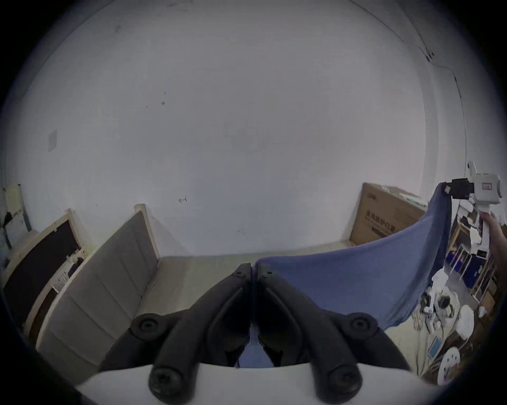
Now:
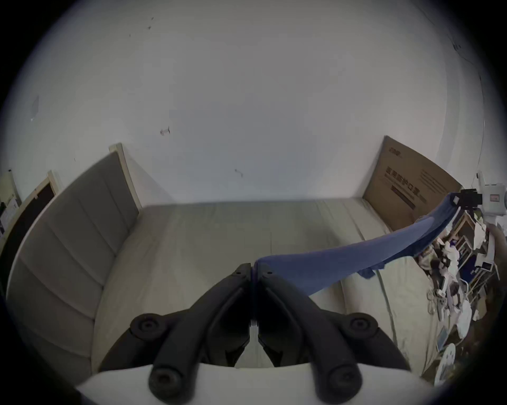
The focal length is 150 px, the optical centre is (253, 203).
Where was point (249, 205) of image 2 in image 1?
[250, 256]
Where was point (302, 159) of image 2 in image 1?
[291, 218]
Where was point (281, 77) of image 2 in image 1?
[272, 156]
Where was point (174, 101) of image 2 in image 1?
[190, 177]
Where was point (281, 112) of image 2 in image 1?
[273, 185]
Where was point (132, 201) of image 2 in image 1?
[153, 251]
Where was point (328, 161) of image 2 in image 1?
[313, 216]
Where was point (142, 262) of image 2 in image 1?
[168, 302]
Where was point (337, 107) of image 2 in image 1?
[317, 172]
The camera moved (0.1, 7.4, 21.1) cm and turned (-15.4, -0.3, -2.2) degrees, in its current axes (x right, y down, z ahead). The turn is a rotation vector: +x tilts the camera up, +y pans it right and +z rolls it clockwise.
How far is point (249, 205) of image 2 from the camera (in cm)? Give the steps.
Match in image 1: (250, 256)
Lens distortion: small
Corrected for the turn = (250, 256) rotated by (15.4, 0.3, 2.2) degrees = (250, 214)
Shift in y = 214 − 205 = 9 px, too small to triangulate
Depth by eye ≈ 77.9 cm
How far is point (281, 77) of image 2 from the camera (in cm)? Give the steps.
Match in image 1: (272, 156)
Lens distortion: too large to triangulate
Depth by eye ≈ 46.3 cm
